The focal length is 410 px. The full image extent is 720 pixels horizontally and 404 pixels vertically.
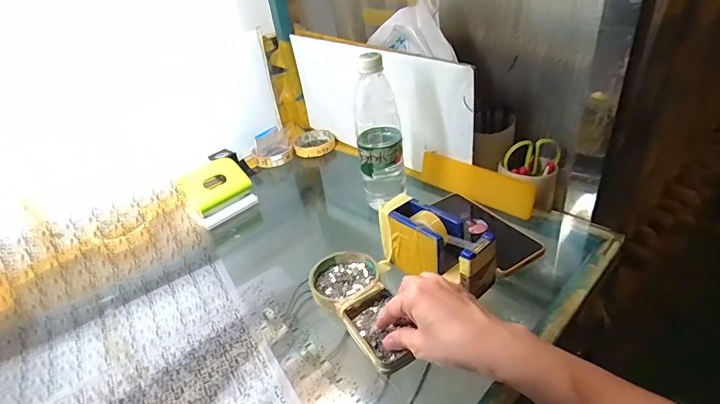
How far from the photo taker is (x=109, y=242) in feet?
1.921

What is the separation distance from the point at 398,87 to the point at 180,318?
0.462 meters

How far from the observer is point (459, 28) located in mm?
672

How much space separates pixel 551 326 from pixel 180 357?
0.401 meters

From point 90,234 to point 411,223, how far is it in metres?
0.463

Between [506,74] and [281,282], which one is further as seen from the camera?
[506,74]

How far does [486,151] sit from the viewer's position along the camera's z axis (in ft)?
2.165

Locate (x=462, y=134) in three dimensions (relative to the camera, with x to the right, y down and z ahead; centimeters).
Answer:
(15.1, -9.9, 60.4)

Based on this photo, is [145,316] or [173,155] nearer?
[145,316]

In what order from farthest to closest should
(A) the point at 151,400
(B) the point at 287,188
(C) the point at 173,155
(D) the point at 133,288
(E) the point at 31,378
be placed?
1. (B) the point at 287,188
2. (C) the point at 173,155
3. (D) the point at 133,288
4. (E) the point at 31,378
5. (A) the point at 151,400

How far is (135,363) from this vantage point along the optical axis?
45.4 centimetres

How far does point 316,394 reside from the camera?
1.279ft

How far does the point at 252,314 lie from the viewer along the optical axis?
19.22 inches

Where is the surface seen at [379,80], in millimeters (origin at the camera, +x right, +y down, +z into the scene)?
(26, -163, 549)

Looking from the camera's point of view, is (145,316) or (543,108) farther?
(543,108)

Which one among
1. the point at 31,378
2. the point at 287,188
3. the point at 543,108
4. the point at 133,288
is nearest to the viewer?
the point at 31,378

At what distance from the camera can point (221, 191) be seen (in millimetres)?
674

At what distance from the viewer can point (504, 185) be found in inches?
23.16

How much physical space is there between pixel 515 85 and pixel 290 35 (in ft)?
1.437

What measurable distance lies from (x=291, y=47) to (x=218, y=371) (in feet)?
2.069

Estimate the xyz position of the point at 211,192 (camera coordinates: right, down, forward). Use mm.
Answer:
(-241, -16, 666)

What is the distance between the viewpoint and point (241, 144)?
0.836 meters

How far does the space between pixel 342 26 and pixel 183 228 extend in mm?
602
